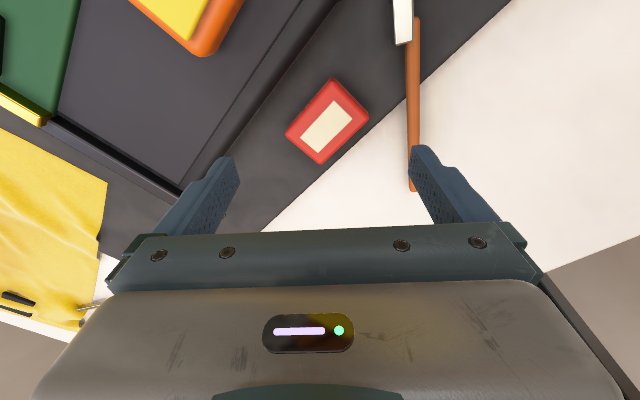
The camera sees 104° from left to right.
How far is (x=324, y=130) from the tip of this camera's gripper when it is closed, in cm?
6.7

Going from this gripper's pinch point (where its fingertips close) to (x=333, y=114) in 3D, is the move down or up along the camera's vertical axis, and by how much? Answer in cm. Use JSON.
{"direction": "up", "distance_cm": 4.8}

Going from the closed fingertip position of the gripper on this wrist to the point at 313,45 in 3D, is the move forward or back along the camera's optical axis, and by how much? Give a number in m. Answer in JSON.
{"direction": "forward", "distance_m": 0.035}

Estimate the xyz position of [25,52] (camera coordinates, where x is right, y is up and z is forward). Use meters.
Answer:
(-0.220, 0.110, 0.188)

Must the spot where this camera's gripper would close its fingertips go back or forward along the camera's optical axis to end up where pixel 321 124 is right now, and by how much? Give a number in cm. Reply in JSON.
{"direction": "forward", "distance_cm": 5.2}

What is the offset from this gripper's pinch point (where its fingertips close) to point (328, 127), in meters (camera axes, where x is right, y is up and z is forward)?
(0.006, 0.039, 0.053)

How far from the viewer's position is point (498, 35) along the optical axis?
19.3cm

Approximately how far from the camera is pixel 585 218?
0.289 metres

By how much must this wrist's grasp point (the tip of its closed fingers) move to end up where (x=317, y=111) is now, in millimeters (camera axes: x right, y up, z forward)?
(-3, 51, 48)

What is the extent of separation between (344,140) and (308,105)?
4.3 cm

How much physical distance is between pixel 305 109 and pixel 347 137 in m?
0.043

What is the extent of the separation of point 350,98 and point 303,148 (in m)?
0.060

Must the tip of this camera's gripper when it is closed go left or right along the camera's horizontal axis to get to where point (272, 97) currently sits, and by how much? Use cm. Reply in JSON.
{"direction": "left", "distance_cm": 4.3}

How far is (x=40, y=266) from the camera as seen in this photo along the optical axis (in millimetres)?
416

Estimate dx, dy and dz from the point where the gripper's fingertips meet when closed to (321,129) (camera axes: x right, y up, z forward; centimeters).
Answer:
(0.0, 3.8, 5.5)

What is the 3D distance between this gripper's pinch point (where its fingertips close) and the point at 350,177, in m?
0.119

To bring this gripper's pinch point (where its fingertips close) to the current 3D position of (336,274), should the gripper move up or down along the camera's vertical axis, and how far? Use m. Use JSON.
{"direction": "down", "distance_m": 0.042}

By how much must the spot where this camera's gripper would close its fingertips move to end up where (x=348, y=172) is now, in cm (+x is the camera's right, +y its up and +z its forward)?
(3.0, 0.7, 11.1)

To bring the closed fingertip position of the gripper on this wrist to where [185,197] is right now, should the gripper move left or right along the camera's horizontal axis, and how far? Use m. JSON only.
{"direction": "left", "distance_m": 0.067}

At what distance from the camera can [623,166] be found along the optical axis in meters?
0.249
